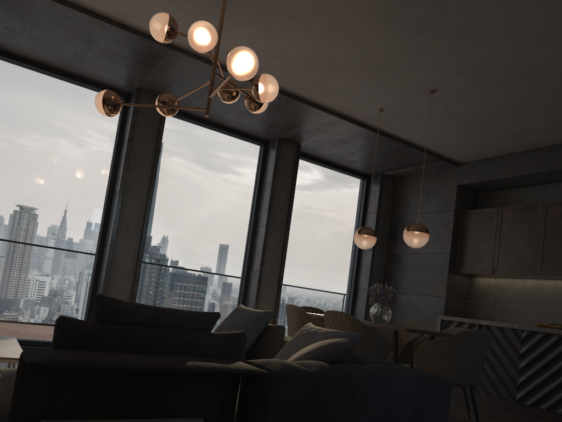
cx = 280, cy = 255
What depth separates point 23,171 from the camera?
5.11m

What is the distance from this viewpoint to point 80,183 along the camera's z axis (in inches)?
213

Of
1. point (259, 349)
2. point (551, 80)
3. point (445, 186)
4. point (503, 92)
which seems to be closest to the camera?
point (259, 349)

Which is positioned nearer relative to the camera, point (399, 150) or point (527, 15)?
point (527, 15)

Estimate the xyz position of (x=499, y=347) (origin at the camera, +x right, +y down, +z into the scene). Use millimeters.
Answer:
(2542, 1069, 5634)

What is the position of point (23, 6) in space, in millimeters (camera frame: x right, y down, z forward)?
(-2171, -2097, 4084)

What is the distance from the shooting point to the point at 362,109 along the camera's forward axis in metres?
5.34

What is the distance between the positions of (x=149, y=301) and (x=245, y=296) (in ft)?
4.20

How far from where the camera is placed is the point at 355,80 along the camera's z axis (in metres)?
4.69

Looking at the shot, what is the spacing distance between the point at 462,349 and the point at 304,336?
1453 millimetres

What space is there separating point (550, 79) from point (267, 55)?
2.49m

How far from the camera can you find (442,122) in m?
5.39

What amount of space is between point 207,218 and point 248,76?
3.57 m

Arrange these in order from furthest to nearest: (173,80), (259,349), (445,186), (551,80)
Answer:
(445,186), (173,80), (551,80), (259,349)

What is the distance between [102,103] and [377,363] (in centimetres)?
259

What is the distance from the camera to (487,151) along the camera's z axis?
20.0ft

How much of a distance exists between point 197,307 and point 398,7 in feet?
13.4

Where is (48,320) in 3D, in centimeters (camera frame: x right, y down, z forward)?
(-251, 70, 524)

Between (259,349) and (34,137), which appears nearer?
(259,349)

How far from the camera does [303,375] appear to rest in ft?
6.56

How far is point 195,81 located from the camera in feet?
16.7

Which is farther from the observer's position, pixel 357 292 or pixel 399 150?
pixel 357 292

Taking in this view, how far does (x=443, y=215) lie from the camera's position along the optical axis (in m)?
6.77
